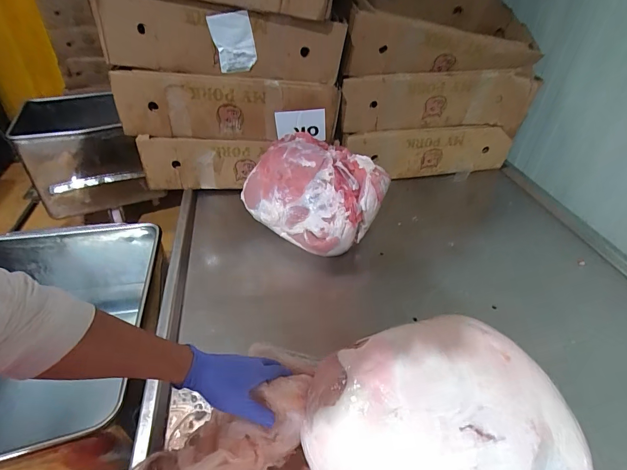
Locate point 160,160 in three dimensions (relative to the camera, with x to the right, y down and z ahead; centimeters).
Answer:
(-43.1, -21.1, 101.3)

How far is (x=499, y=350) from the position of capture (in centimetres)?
49.5

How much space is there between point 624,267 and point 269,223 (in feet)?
2.901

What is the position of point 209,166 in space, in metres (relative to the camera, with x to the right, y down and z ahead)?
(-0.290, -0.191, 0.995)

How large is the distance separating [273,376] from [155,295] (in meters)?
0.849

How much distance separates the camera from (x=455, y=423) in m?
0.412

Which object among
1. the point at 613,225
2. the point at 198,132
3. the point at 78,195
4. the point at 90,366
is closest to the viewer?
the point at 90,366

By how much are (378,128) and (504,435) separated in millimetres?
903

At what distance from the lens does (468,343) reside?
0.495 m

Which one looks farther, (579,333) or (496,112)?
(496,112)

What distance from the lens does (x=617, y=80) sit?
1.061m

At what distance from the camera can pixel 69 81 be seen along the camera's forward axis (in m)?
2.192

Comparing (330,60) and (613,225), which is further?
(613,225)

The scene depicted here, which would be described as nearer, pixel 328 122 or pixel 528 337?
pixel 528 337

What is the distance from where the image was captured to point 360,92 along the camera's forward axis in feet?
3.299

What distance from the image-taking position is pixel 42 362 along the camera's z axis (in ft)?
1.253

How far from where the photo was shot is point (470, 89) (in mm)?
1033

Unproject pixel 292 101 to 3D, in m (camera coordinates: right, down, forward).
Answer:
(-0.054, -0.347, 0.931)

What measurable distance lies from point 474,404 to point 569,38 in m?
1.225

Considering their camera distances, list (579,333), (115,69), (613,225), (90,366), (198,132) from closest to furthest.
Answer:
(90,366) → (579,333) → (115,69) → (198,132) → (613,225)

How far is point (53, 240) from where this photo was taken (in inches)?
45.55

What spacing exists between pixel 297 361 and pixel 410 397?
0.285 m

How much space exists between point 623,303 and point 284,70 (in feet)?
3.191
